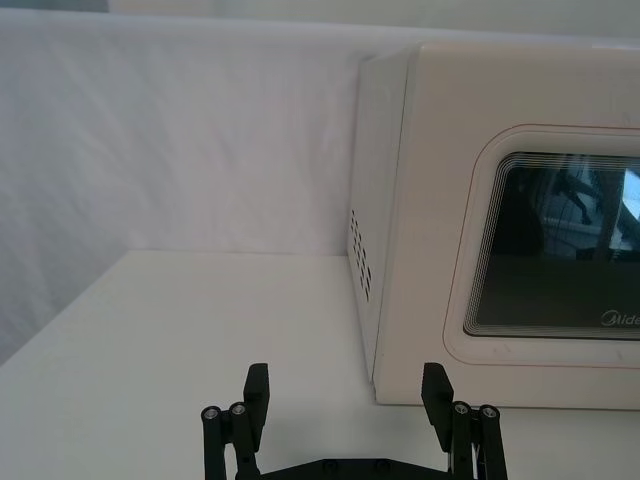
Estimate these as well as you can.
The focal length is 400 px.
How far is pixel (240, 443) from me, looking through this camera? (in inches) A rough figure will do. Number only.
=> 6
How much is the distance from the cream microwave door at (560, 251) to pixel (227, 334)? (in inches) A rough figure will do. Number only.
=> 11
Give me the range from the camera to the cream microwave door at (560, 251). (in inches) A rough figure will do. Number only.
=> 10
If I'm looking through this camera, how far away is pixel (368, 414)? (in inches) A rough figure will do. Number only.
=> 12
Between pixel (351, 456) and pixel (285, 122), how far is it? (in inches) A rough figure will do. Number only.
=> 15
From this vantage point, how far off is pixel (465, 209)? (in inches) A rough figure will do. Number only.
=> 9
